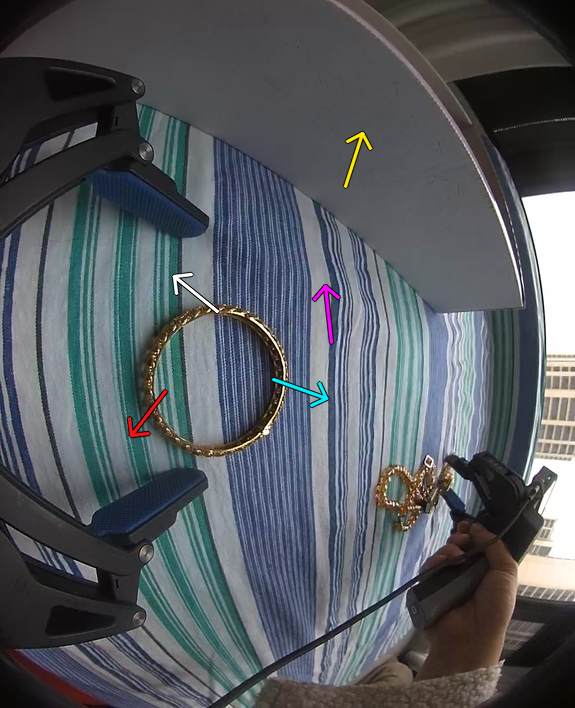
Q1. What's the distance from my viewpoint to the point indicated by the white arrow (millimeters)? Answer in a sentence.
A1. The camera sees the point indicated by the white arrow at a depth of 105 millimeters.

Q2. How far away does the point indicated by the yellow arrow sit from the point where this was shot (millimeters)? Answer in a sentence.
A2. The point indicated by the yellow arrow appears at a camera distance of 94 millimeters.

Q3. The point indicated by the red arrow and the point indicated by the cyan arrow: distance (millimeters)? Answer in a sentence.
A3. In the real scene, the point indicated by the red arrow and the point indicated by the cyan arrow are separated by 106 millimeters, point to point.

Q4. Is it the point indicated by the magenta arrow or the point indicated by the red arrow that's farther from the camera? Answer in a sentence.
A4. Seen from the camera, of the point indicated by the magenta arrow and the point indicated by the red arrow the further one is the point indicated by the magenta arrow.

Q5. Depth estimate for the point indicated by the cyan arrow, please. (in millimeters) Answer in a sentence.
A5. Along the camera's viewing axis, the point indicated by the cyan arrow is 155 millimeters out.

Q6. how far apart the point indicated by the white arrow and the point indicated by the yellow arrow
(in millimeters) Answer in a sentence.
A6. As the crow flies, the point indicated by the white arrow to the point indicated by the yellow arrow is 110 millimeters.

